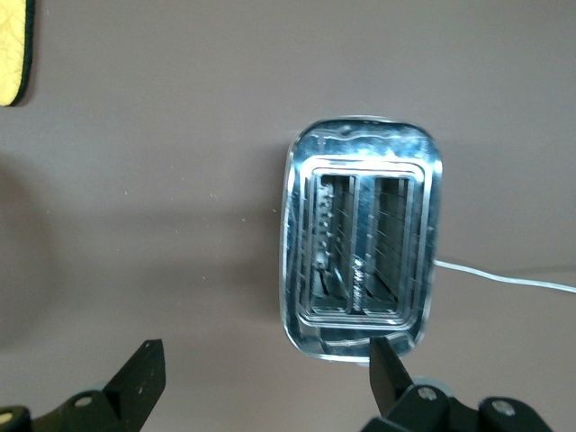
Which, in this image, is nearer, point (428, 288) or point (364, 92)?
point (428, 288)

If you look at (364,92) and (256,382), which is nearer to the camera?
(364,92)

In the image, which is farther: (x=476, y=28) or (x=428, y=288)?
(x=476, y=28)

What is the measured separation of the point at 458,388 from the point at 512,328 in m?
0.127

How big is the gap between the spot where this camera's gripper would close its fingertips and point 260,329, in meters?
0.400

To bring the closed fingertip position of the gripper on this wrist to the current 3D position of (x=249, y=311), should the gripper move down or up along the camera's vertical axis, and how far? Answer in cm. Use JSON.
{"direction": "down", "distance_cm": 8.7}

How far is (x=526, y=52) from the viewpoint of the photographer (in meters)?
0.490

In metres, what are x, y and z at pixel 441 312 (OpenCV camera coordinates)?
(0.235, 0.148, 0.538)

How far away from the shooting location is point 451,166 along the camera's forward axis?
0.511 metres

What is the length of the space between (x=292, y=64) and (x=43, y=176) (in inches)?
16.04

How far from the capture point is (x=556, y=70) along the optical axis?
49.3cm

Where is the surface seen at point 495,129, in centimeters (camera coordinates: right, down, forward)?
(29.9, -12.9, 50.4)

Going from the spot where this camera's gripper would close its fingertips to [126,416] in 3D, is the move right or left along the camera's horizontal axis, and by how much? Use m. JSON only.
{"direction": "left", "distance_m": 0.044}

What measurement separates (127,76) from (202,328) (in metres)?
0.396

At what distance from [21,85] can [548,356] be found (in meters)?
0.896

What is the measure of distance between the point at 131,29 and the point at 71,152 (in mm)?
201

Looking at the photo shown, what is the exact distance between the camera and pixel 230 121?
508mm

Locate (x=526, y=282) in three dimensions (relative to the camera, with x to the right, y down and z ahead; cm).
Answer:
(36.3, 9.9, 52.8)

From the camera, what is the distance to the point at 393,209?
1.251 ft

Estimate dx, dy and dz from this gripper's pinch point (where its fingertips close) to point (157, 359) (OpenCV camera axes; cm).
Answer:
(-4.4, -0.1, -2.0)

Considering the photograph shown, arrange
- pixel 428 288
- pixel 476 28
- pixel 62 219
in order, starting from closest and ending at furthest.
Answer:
pixel 428 288 < pixel 476 28 < pixel 62 219

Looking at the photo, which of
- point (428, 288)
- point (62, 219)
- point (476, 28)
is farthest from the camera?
point (62, 219)

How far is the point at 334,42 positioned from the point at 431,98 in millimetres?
161

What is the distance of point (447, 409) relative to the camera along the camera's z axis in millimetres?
98

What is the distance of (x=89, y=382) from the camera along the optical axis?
1.835 feet

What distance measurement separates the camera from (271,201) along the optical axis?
521mm

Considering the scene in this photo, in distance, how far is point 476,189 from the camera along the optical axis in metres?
0.514
